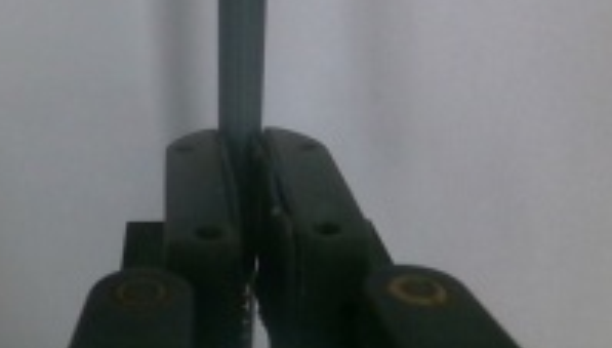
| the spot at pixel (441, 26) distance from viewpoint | 162 millimetres. |
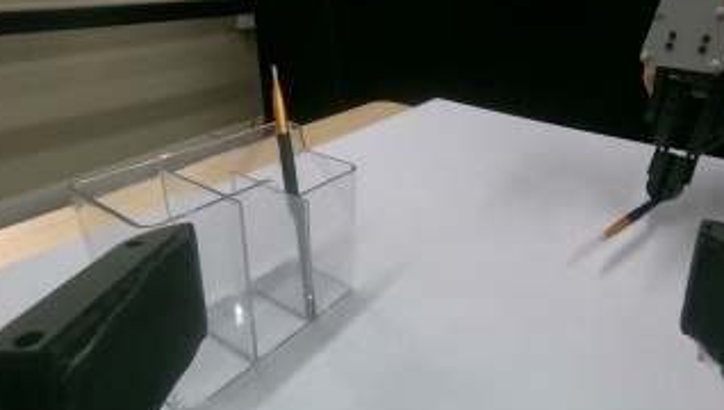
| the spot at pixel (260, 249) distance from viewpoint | 236 millimetres. |
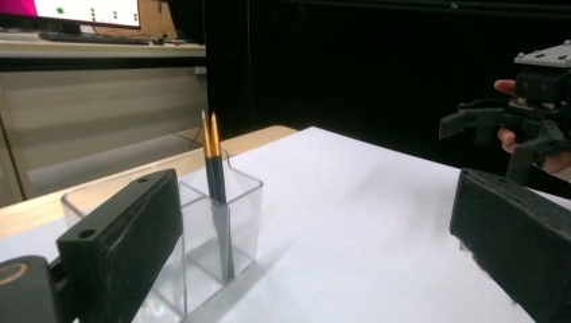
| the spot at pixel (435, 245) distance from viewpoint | 337 millimetres. |
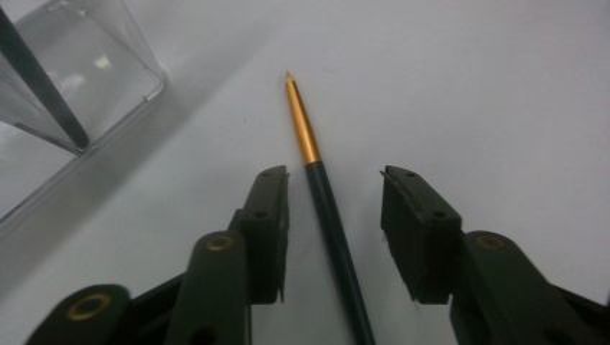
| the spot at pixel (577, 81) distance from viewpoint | 153 millimetres. |
